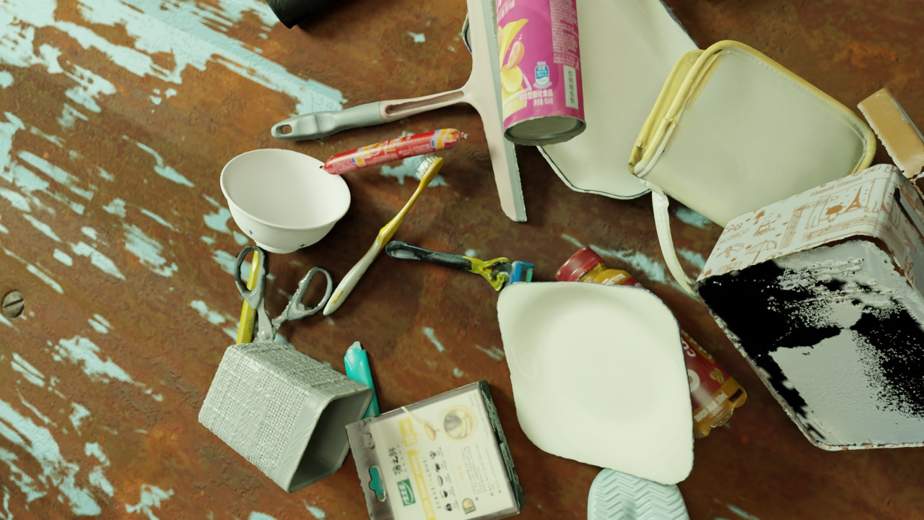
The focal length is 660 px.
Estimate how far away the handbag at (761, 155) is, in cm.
52.5
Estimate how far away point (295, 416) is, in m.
0.55
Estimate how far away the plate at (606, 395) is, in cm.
53.2
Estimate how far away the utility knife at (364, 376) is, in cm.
62.1
